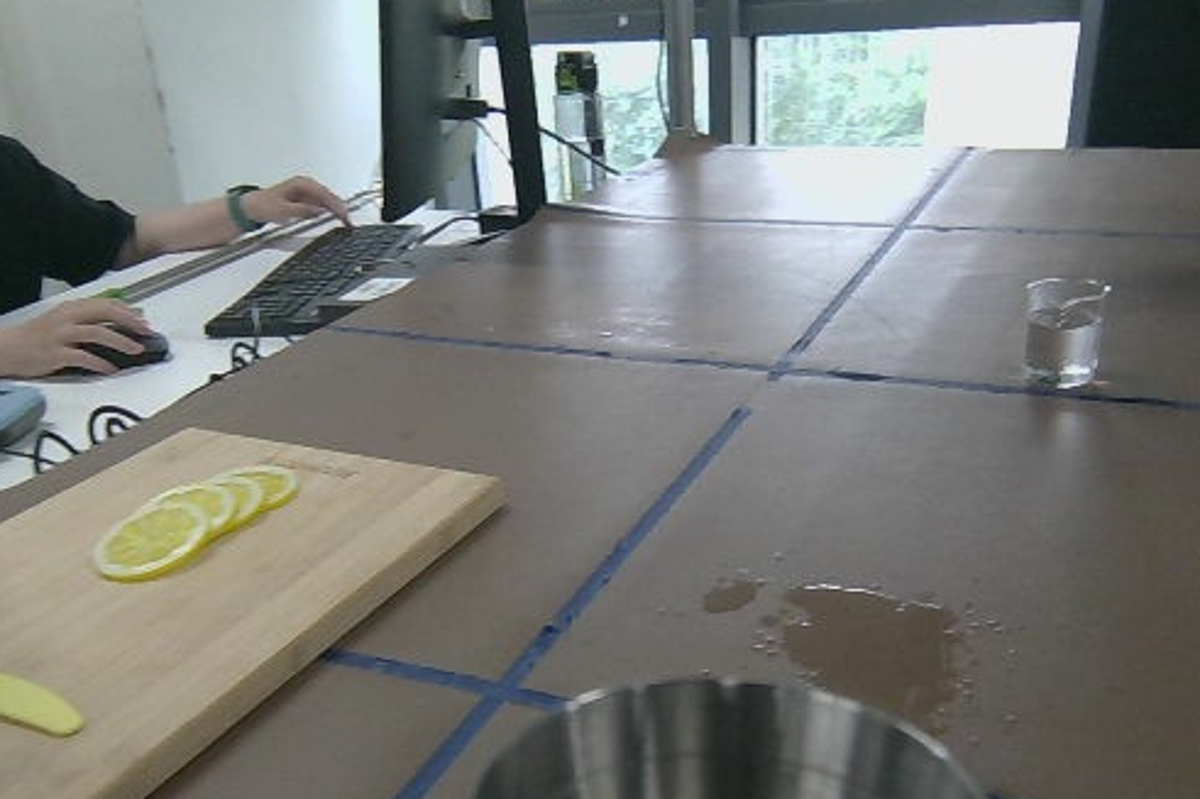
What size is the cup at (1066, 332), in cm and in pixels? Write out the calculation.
Real span ≈ 7.0 cm
Edge pixels: (1064, 387), (1068, 280)
Apparent span = √((1068 − 1064)² + (387 − 280)²) = 107 px
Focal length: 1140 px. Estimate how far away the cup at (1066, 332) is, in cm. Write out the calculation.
Distance from the camera = focal length × real span ÷ apparent span = 1140 × 7.0 ÷ 107 = 74.6 cm
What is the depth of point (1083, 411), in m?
0.700
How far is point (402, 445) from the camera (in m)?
0.730
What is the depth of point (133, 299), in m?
1.435
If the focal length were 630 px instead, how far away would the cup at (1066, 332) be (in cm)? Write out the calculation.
Distance from the camera = focal length × real span ÷ apparent span = 630 × 7.0 ÷ 107 = 41.2 cm
